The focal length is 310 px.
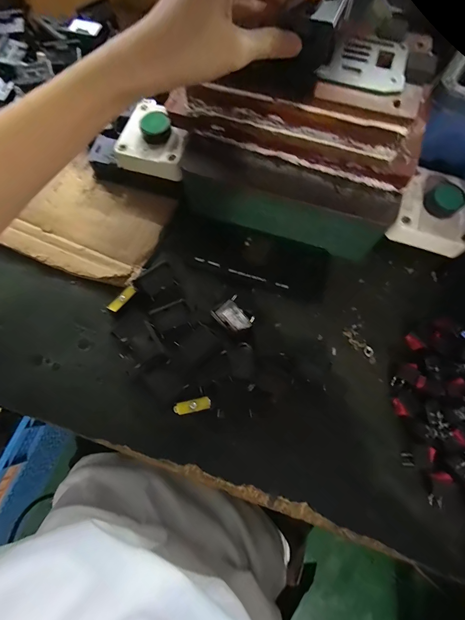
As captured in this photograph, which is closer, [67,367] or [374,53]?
[374,53]

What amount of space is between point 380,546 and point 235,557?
162 millimetres

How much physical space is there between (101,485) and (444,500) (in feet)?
1.113

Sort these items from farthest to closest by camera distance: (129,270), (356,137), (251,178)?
(129,270), (251,178), (356,137)

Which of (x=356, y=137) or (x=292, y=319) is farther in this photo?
(x=292, y=319)

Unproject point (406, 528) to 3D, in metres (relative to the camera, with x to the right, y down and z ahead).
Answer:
(0.143, 0.179, 0.254)

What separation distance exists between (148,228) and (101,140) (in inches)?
4.13

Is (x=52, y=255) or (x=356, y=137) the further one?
(x=52, y=255)

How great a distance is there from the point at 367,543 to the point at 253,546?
0.511 feet

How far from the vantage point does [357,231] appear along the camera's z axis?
0.284 metres

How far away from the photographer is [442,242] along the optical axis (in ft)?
0.874

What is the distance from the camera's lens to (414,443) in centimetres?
25.7

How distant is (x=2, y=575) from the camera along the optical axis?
0.559ft

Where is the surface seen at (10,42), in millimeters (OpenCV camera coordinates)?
(-242, -291, 337)

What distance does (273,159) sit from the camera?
0.918ft

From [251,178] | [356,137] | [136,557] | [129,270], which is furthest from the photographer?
[129,270]

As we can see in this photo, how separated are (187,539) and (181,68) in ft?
1.349

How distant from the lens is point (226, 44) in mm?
201

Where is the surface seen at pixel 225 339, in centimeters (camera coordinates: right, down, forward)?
(-0.6, 2.7, 28.1)

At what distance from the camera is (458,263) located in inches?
12.36

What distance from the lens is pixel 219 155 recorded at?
0.923 feet

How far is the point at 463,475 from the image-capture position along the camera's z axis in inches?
9.50

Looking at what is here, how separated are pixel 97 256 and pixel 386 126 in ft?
0.916
